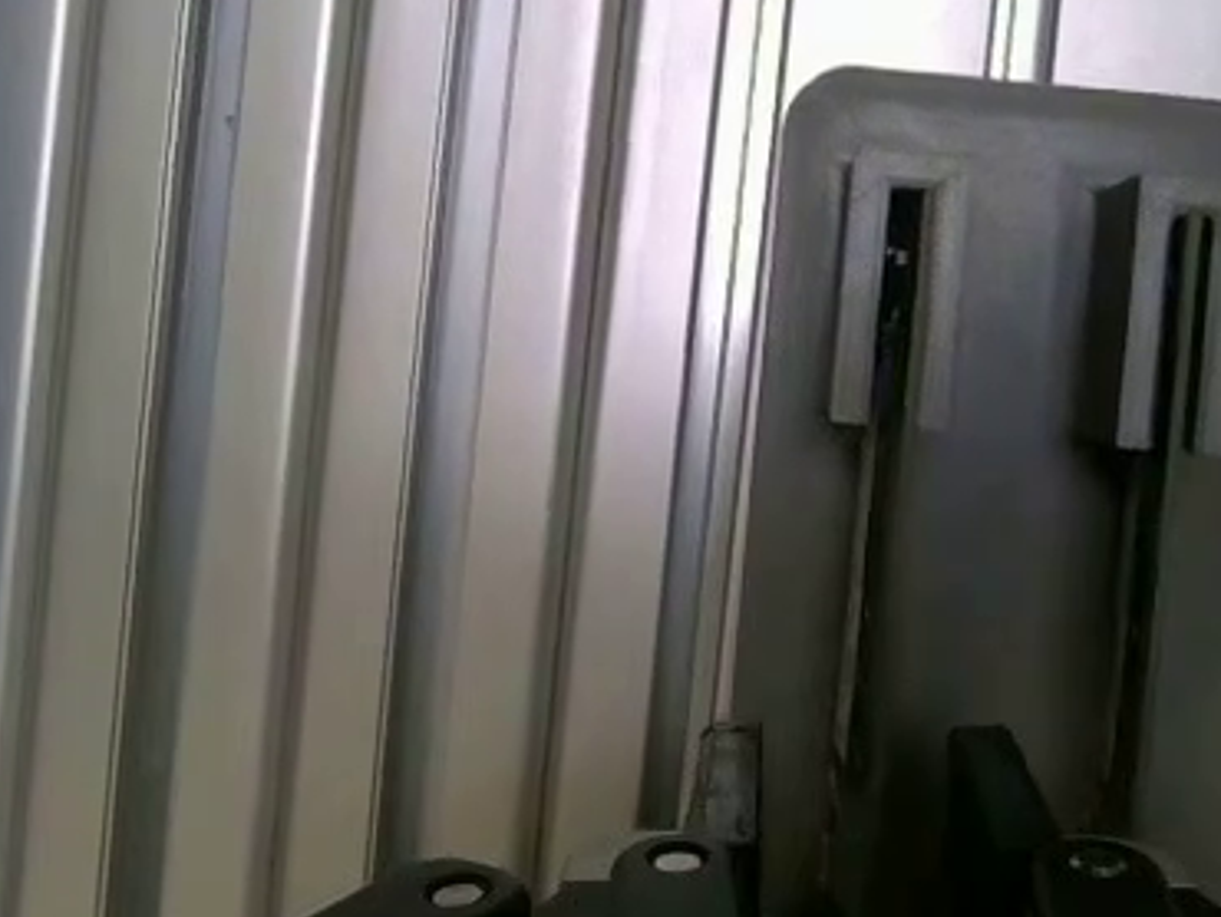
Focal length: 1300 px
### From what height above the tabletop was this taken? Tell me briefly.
The camera is at 7.7 inches.

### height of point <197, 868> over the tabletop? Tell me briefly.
It's 0.0 inches up.

